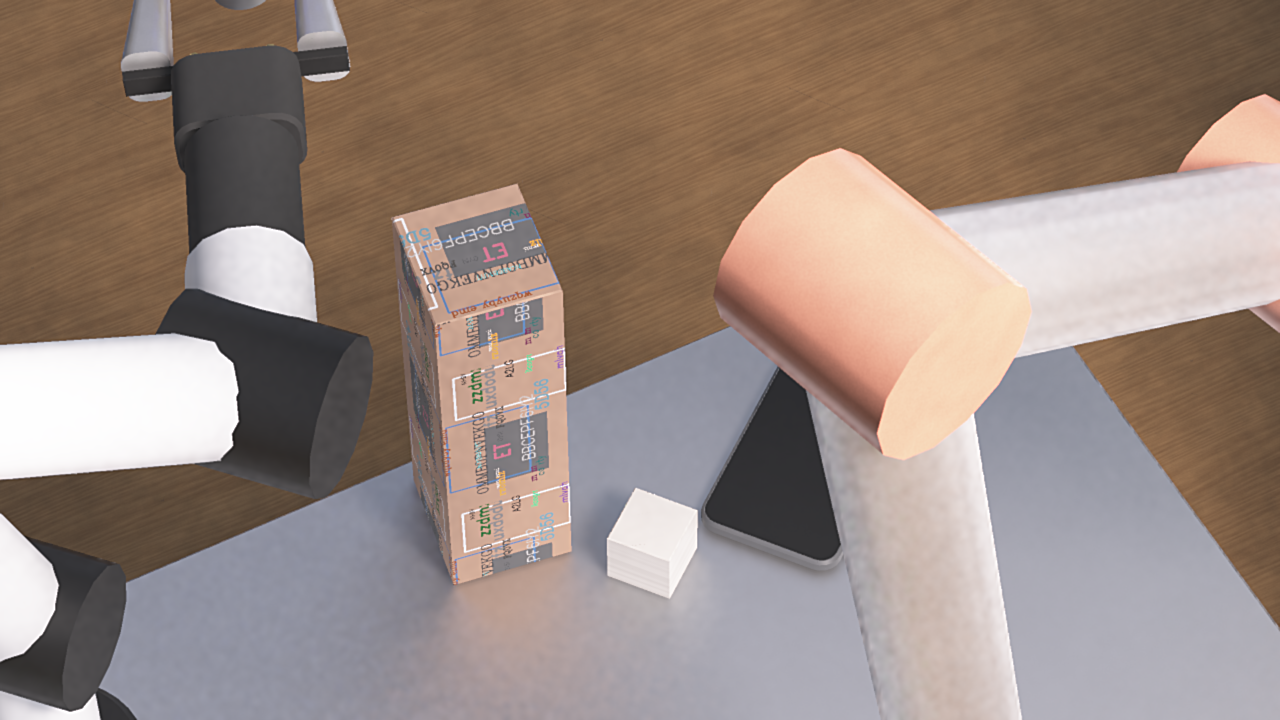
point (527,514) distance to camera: 2.2 m
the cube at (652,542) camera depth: 2.2 m
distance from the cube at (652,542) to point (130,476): 1.0 m
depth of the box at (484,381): 2.1 m
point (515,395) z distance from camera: 2.1 m
